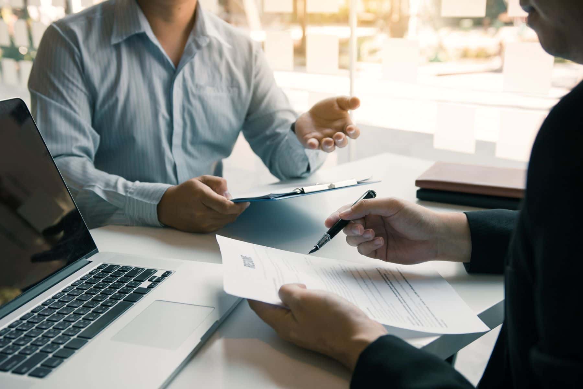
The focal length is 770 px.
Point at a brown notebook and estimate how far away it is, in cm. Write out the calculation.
Location: (474, 180)
Endpoints: (417, 178), (524, 183)
Apparent size = √((524 - 417)² + (183 - 178)²) = 107 px
Real size ≈ 16.3 cm
Depth = focal length · real size / apparent size = 770 · 16.3 / 107 = 117.3 cm
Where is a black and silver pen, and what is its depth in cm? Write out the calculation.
Location: (339, 225)
Endpoints: (309, 253), (373, 191)
Apparent size = √((373 - 309)² + (253 - 191)²) = 89 px
Real size ≈ 11.2 cm
Depth = focal length · real size / apparent size = 770 · 11.2 / 89 = 96.9 cm
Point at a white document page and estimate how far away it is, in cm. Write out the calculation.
Location: (352, 284)
Endpoints: (224, 261), (487, 328)
Apparent size = √((487 - 224)² + (328 - 261)²) = 271 px
Real size ≈ 29.8 cm
Depth = focal length · real size / apparent size = 770 · 29.8 / 271 = 84.7 cm
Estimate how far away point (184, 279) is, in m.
0.857
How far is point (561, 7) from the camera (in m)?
0.659
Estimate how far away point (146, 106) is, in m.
1.318
